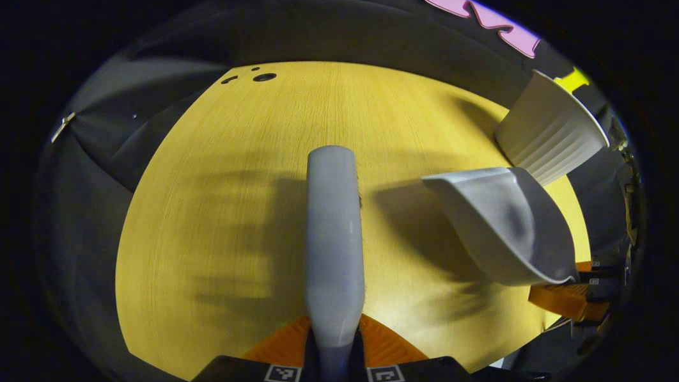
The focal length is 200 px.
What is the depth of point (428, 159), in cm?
26.6
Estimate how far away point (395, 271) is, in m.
0.194
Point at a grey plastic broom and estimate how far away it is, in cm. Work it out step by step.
Pixel: (334, 238)
Opposite edges: (305, 297), (364, 297)
Size in the image = 364 - 305 = 59 px
Real size ≈ 3.2 cm
Depth = focal length * real size / size in the image = 200 * 3.2 / 59 = 10.8 cm
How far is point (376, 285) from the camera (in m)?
0.187
